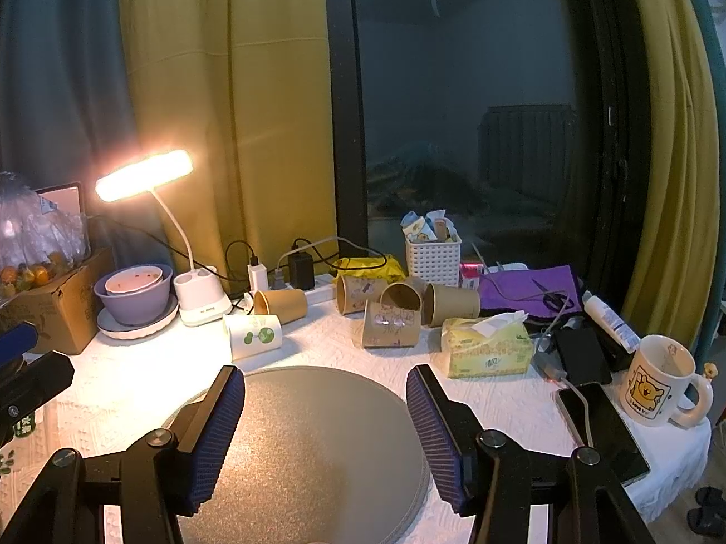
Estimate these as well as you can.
Operator: One person says the cup is left of the yellow tissue pack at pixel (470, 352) in the camera view; another says right. Which word did the correct person use: right or left?
Robot: left
Operator: Would the cup sit on the right once the photo is rotated through 180 degrees?
Robot: yes
Operator: With depth measured from the camera, does `depth(the yellow tissue pack) < depth(the lamp)` hold?
Robot: yes
Operator: If a text caption were centered exactly between the yellow tissue pack and the lamp, on which side of the caption would the lamp be: left or right?
Robot: left
Operator: Is the lamp neither left of the centre nor in the exact middle of the photo?
Robot: no
Operator: Assuming identical actual sizes, which would cover fewer pixels: the yellow tissue pack or the lamp?
Robot: the lamp
